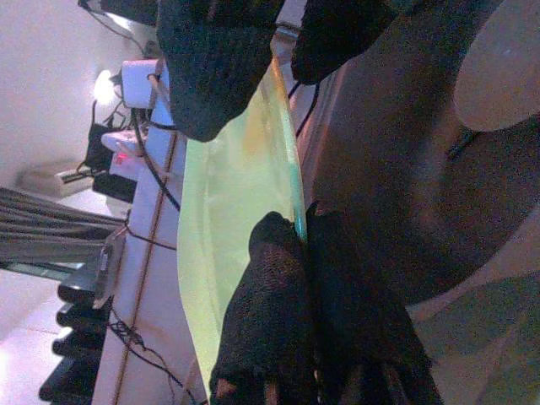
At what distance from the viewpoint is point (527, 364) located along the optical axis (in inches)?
4.56

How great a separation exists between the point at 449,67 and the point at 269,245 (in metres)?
0.469

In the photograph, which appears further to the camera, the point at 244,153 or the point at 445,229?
the point at 445,229

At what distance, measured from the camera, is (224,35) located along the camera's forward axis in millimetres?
71

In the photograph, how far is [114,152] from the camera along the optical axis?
1.848ft

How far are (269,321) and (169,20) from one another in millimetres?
64

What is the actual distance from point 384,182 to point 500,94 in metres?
0.158

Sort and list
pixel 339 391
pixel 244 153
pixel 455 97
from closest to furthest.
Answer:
pixel 339 391 < pixel 244 153 < pixel 455 97

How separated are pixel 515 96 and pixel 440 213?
5.81 inches

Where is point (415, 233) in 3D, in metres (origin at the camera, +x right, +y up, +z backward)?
(0.171, -0.031, -0.407)

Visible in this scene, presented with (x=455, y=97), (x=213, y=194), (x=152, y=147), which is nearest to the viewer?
(x=213, y=194)

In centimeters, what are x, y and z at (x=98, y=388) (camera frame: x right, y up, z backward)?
(-30.7, -31.8, -59.7)

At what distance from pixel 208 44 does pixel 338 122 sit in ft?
1.302

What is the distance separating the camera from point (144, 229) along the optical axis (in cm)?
53.7

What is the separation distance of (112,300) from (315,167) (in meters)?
0.393

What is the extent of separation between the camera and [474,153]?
401 mm

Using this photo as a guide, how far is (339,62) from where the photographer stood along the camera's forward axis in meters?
0.127

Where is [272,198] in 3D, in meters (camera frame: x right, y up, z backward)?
(0.000, 0.004, -0.154)

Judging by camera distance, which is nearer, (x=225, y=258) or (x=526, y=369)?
(x=526, y=369)

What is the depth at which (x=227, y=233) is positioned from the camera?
19.8 centimetres

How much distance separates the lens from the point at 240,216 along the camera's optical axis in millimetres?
186

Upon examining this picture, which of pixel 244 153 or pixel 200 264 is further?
pixel 200 264

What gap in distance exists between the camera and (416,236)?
1.316 ft
